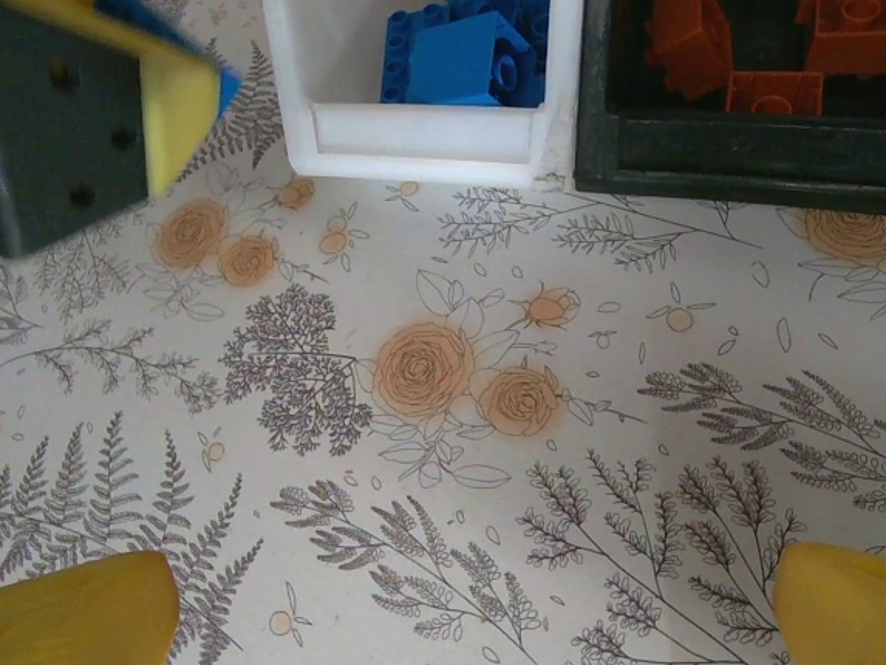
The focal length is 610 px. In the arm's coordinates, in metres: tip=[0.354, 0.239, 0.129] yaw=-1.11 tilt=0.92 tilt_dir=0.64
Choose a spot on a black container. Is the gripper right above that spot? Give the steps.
Black container: at (742, 149)
Where the gripper would land: (556, 611)
Error right in the image ≈ 0.077 m
Error up in the image ≈ 0.135 m
Image right, in the arm's axes = (cos(yaw), sin(yaw)) = (cos(-1.11), sin(-1.11)) = (0.445, -0.896)
Image up, in the arm's axes = (-sin(yaw), cos(yaw)) = (0.896, 0.445)
Move = error right × image right + error up × image up = 0.077 × (0.445, -0.896) + 0.135 × (0.896, 0.445) = (0.155, -0.009) m
Target = tip + move = (0.354, 0.239) + (0.155, -0.009) = (0.509, 0.230) m
Distance to move = √(0.155² + (-0.009)²) = 0.155 m
Lined up (within 0.02 m)? 0.155 ≥ 0.02, so no
